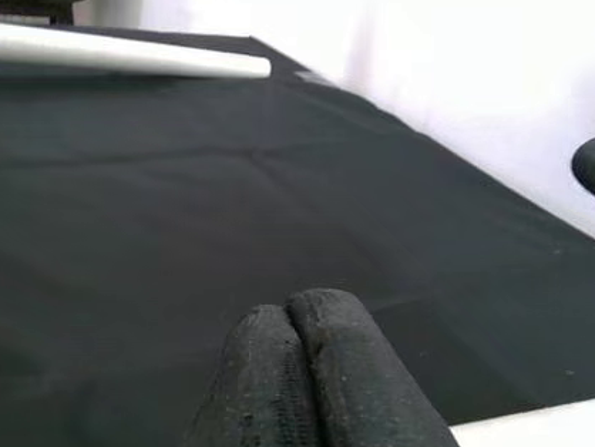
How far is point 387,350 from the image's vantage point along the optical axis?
7.8 cm

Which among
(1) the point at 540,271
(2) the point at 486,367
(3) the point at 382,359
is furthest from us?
(1) the point at 540,271

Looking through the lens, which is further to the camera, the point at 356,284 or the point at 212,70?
the point at 212,70

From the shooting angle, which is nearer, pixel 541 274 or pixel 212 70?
pixel 541 274

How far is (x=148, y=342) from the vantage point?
27.8 cm

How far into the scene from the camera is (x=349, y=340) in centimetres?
7.6

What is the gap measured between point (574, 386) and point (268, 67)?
0.54 m

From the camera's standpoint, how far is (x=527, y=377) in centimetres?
31.7

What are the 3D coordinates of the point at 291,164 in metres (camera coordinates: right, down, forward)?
(-0.006, -0.052, 0.520)

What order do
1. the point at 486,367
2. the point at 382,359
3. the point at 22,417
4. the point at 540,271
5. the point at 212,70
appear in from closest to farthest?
1. the point at 382,359
2. the point at 22,417
3. the point at 486,367
4. the point at 540,271
5. the point at 212,70

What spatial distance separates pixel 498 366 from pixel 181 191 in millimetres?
247

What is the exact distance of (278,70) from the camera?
787 mm

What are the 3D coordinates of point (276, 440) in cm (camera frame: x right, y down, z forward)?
(-0.2, 2.3, 6.0)

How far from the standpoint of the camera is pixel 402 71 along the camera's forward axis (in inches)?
27.93

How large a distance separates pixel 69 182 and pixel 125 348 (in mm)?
181

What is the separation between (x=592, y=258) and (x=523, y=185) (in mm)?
122

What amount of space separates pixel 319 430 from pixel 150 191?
0.38m

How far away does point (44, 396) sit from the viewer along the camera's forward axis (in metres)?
0.23

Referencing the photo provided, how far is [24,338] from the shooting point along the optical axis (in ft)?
0.86

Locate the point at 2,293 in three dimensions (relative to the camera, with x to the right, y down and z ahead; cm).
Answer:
(-15.2, 3.6, 28.6)

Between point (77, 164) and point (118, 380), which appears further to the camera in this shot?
point (77, 164)

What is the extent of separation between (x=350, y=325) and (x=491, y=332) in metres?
0.30

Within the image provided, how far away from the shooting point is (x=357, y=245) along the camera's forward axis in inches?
16.32
